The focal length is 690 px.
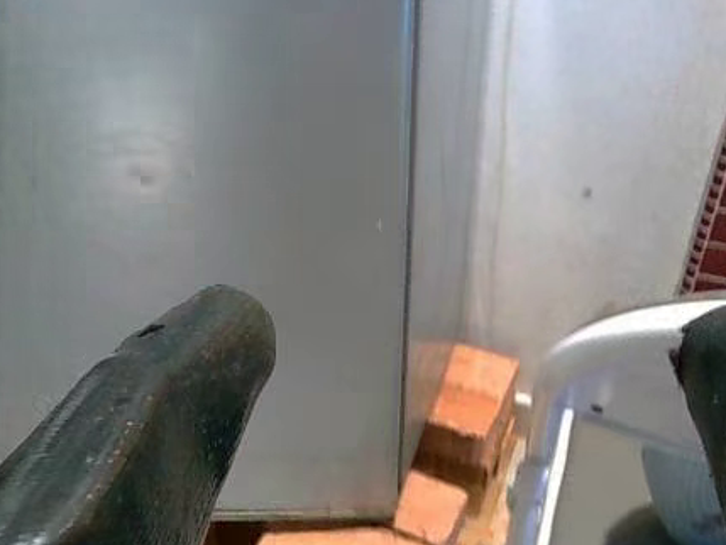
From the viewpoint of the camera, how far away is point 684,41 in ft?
2.654

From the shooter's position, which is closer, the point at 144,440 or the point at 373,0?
the point at 144,440

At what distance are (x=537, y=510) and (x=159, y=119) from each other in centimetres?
41.9

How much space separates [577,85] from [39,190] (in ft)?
2.087

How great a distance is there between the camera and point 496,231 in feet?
3.316

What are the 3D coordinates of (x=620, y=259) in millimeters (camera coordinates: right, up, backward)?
(364, 17, -953)

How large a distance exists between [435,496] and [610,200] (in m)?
0.458

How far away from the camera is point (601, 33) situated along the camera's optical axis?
0.844 m

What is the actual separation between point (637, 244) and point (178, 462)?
95.0cm

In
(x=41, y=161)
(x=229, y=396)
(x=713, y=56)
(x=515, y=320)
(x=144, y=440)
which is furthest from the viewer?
(x=515, y=320)

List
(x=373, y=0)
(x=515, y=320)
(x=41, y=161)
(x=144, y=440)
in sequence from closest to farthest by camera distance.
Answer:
(x=144, y=440) → (x=373, y=0) → (x=41, y=161) → (x=515, y=320)

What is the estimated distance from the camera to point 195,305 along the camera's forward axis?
0.308ft

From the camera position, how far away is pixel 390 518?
79.1 cm

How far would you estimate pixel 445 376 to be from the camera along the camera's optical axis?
1039 millimetres

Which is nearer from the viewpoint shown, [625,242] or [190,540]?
[190,540]

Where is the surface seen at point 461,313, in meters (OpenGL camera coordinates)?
(0.154, -0.067, -1.073)

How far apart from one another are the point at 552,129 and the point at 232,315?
2.910 ft

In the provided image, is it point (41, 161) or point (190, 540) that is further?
point (41, 161)

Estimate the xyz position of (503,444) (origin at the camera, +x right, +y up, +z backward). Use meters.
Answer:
(0.219, -0.269, -1.052)

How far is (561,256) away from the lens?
986 mm

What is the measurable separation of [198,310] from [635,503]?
52.0cm

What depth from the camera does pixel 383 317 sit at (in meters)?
0.640

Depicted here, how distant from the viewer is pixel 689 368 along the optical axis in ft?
0.322
